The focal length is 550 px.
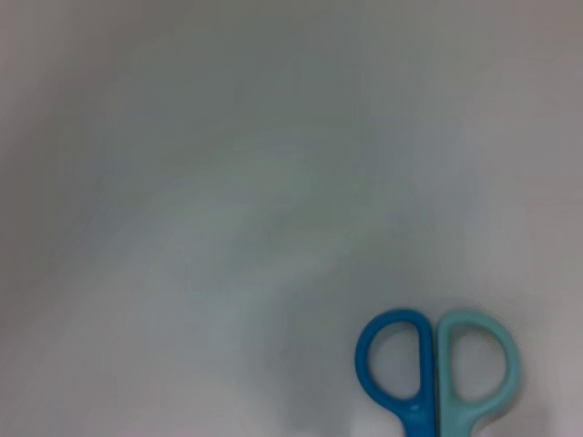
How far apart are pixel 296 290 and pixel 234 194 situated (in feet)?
0.137

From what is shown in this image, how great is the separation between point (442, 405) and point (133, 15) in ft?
0.584

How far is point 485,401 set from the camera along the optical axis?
0.583 ft

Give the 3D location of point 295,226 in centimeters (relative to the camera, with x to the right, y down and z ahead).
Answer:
(-0.1, 0.2, 19.7)

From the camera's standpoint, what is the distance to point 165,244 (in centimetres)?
20.3

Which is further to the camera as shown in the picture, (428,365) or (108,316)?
(108,316)

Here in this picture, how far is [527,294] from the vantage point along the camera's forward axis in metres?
0.184

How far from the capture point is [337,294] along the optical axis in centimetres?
19.3

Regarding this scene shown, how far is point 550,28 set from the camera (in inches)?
7.46

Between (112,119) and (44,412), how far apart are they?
11.2 centimetres

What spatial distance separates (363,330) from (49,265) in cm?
12.0

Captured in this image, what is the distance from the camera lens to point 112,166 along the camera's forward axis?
0.208 meters

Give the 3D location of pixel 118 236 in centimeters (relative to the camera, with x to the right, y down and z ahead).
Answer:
(-6.6, 0.6, 20.6)

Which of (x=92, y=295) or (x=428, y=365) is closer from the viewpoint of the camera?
(x=428, y=365)

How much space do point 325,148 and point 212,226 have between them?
0.050 meters

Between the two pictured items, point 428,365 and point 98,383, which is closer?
point 428,365

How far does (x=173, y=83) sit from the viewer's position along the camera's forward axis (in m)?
0.207

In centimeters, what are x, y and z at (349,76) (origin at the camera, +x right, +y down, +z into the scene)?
(1.9, -5.2, 19.8)

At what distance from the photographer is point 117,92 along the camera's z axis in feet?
0.689

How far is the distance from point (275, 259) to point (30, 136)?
10.7 centimetres

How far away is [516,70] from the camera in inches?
7.49
